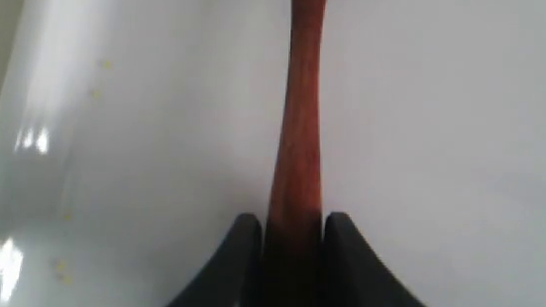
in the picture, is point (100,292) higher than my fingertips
no
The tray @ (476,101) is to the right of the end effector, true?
yes
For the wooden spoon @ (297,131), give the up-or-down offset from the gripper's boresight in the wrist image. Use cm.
3.3cm up
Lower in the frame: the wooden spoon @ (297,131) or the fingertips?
the fingertips
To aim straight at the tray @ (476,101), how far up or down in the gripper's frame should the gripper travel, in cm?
2.9cm up
